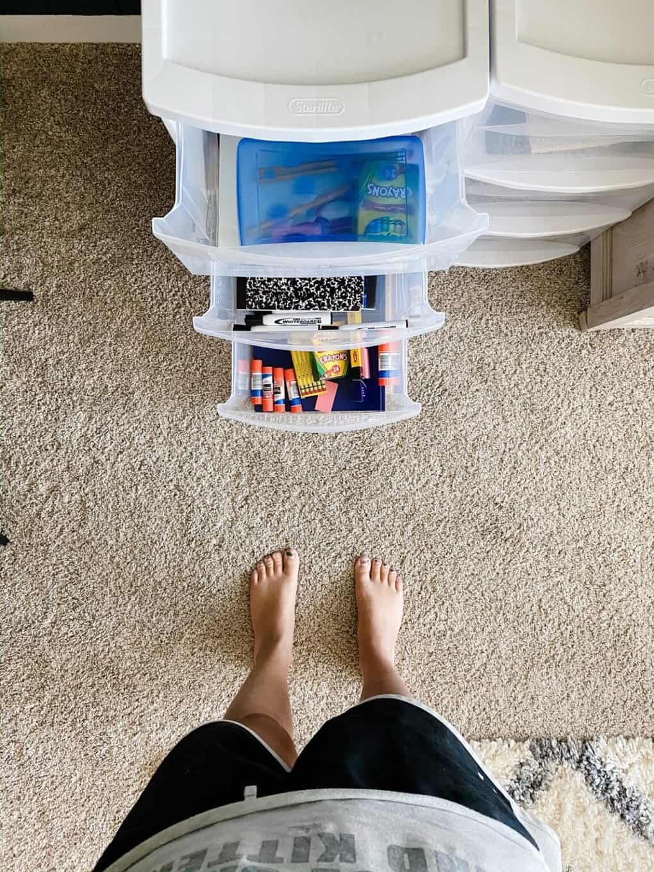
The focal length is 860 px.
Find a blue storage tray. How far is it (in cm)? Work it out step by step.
Position in the image: (331, 190)
Opposite edges: (238, 192), (423, 190)
Size in the image = sqrt((423 - 238)^2 + (192 - 190)^2) = 185 px
True size ≈ 23.0 cm
Depth = focal length * true size / size in the image = 860 * 23.0 / 185 = 106.9 cm
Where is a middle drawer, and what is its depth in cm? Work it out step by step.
Position in the image: (377, 311)
Opposite edges: (194, 318), (442, 313)
Size in the image = sqrt((442 - 194)^2 + (318 - 313)^2) = 248 px
True size ≈ 35.5 cm
Depth = focal length * true size / size in the image = 860 * 35.5 / 248 = 123.1 cm
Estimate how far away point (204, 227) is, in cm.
111.1
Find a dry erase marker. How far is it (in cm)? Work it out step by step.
Position in the image: (297, 318)
Opposite edges: (261, 319), (331, 318)
Size in the image = sqrt((331 - 261)^2 + (319 - 318)^2) = 70 px
True size ≈ 9.8 cm
Depth = focal length * true size / size in the image = 860 * 9.8 / 70 = 120.4 cm
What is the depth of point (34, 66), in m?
1.491
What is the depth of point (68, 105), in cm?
149.3
